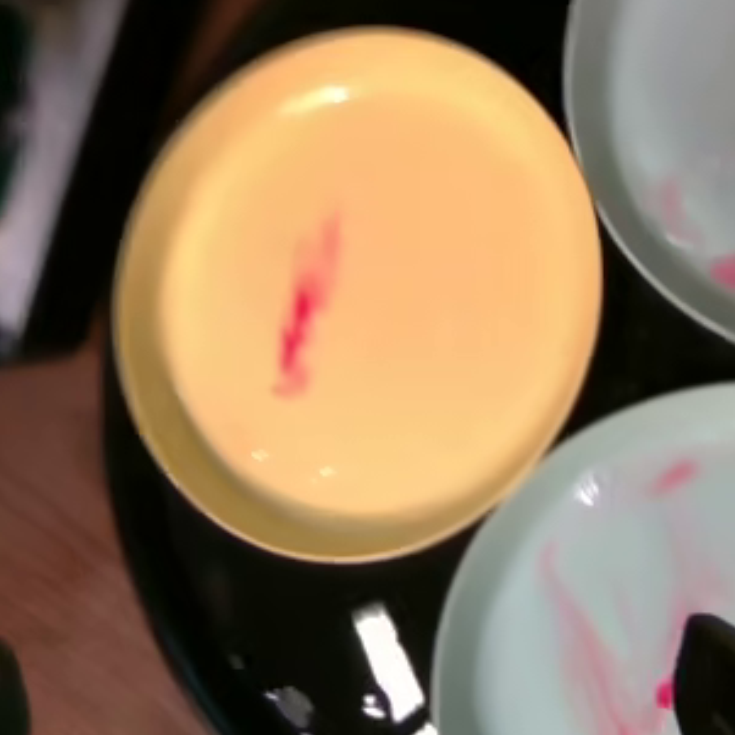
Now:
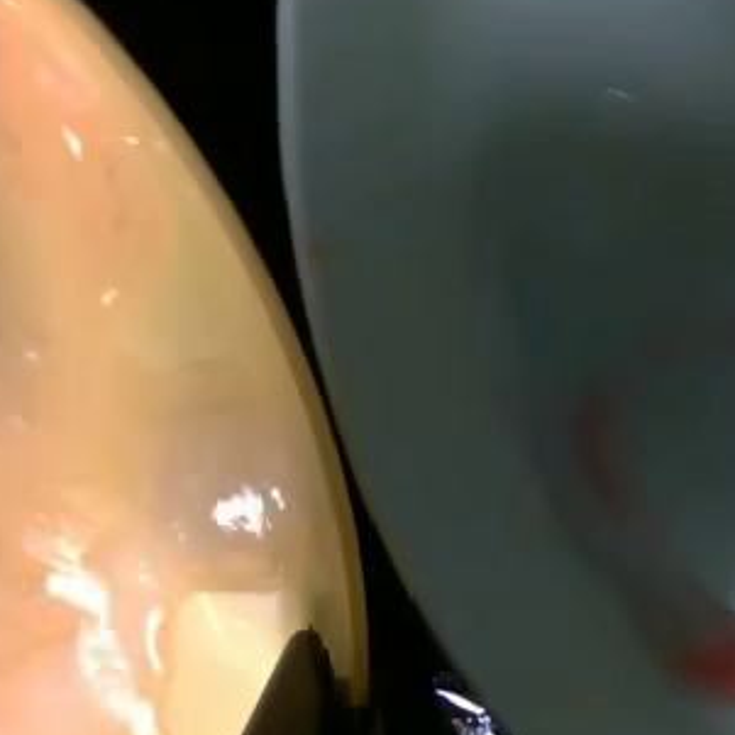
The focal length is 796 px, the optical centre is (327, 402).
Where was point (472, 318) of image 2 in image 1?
[704, 196]
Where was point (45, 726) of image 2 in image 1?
[473, 338]
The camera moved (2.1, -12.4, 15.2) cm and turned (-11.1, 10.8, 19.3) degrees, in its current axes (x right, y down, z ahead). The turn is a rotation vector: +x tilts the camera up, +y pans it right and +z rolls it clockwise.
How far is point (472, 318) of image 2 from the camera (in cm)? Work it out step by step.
Same point in image 1: (704, 196)
Lens distortion: small
With the camera's turn undone = (704, 196) rotated by (11.1, -10.8, -19.3) degrees = (444, -53)
Parallax in y = -53 - 318 = -371 px
Pixels from centre = -53 - 402 = -455 px
Depth = (focal length * move down - pixels from centre * move ahead) / parallax = (796 * (-12.4) - (-455) * 15.2) / (-371) = (-9870.4 - (-6916)) / (-371) = -2954.4 / (-371) = 8.0 cm
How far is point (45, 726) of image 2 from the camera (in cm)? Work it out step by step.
Same point in image 1: (473, 338)
Lens distortion: small
With the camera's turn undone = (473, 338) rotated by (11.1, -10.8, -19.3) degrees = (270, 162)
Parallax in y = 162 - 726 = -564 px
Pixels from centre = 162 - 402 = -240 px
Depth = (focal length * move down - pixels from centre * move ahead) / parallax = (796 * (-12.4) - (-240) * 15.2) / (-564) = (-9870.4 - (-3648)) / (-564) = -6222.4 / (-564) = 11.0 cm
